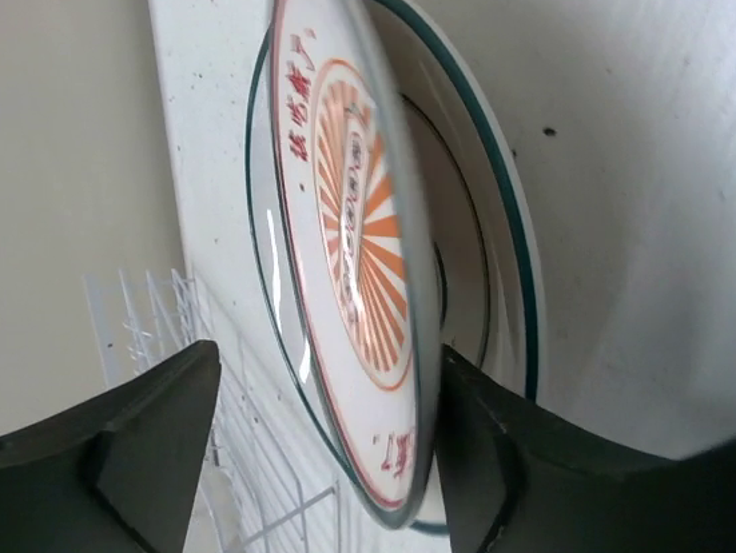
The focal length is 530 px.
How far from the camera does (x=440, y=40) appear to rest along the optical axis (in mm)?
127

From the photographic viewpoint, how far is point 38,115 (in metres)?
0.52

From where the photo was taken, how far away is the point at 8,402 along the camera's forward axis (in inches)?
26.12

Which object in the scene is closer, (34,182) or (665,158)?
(665,158)

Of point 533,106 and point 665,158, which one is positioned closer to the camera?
point 665,158

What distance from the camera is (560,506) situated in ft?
0.19

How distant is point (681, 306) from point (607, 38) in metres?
0.06

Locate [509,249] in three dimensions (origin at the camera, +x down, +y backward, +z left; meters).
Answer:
(-0.006, -0.124, -0.033)

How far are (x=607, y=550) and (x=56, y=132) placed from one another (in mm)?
628

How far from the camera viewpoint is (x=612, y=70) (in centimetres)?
11.3

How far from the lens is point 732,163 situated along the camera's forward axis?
0.10 meters

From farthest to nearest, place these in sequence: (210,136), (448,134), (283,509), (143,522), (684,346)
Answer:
1. (283,509)
2. (210,136)
3. (448,134)
4. (684,346)
5. (143,522)

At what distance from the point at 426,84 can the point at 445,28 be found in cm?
2.3

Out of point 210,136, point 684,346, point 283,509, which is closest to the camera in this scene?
point 684,346

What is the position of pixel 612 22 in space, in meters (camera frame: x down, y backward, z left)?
(-0.052, -0.110, -0.050)

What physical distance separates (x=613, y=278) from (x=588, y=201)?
0.02 m

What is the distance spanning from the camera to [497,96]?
0.463ft

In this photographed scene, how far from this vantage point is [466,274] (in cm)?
15.7

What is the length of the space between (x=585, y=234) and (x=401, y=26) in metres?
0.07

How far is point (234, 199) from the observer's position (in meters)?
0.38

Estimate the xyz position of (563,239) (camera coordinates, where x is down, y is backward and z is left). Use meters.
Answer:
(-0.009, -0.133, -0.048)

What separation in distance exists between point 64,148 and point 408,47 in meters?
0.54
